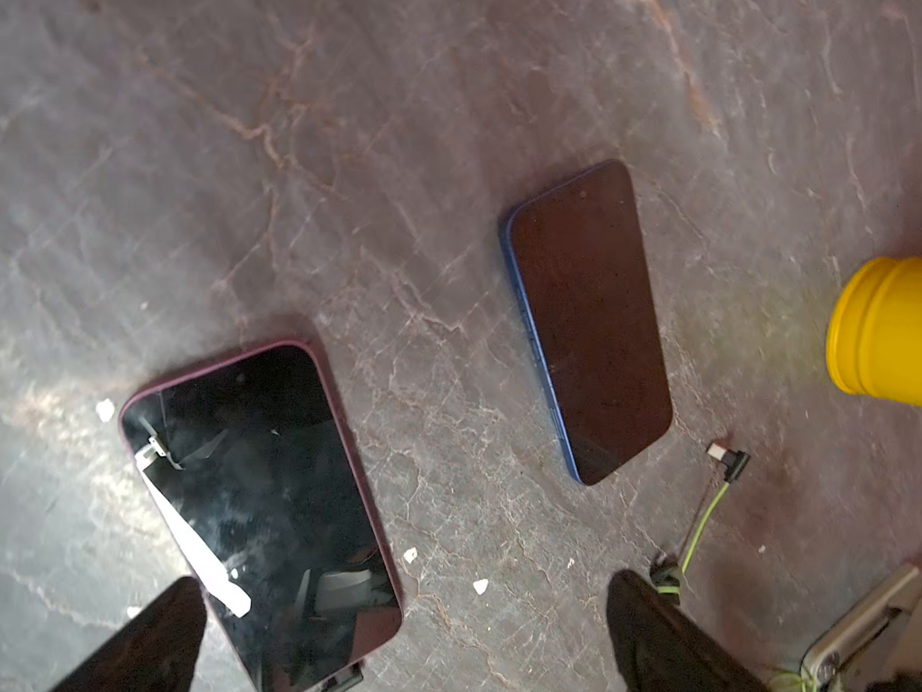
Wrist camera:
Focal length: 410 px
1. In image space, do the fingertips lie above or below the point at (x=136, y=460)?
below
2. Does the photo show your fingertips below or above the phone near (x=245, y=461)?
below
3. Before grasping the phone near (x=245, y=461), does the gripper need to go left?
yes
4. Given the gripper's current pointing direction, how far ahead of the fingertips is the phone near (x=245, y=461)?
6.6 centimeters
